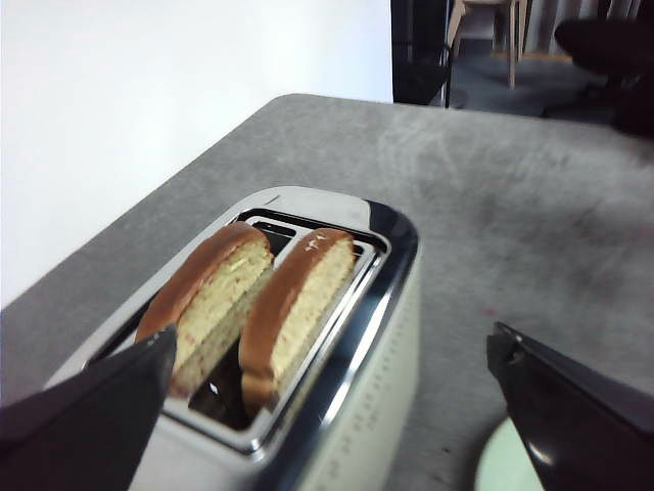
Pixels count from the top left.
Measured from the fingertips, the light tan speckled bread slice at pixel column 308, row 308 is 11.7 cm away.
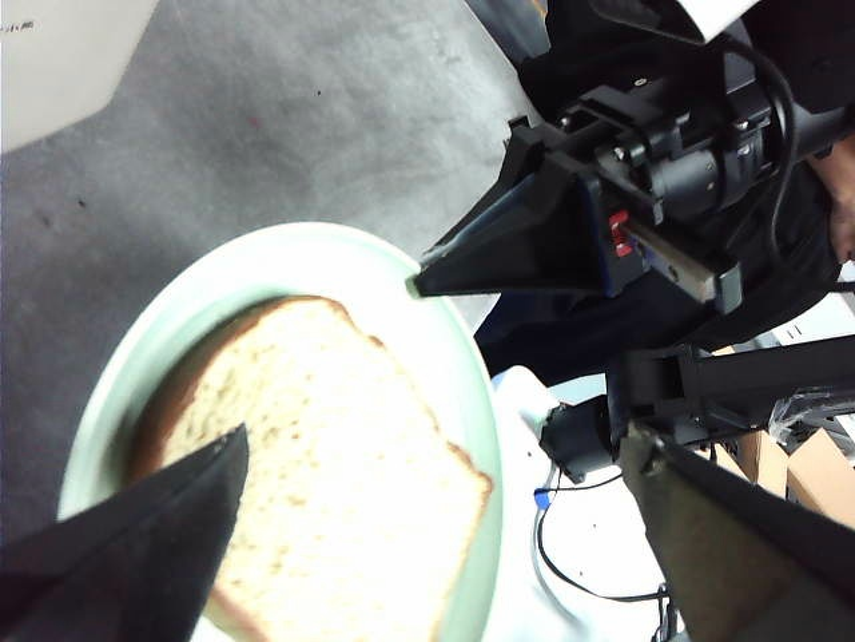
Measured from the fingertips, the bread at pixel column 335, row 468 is 9.0 cm away.
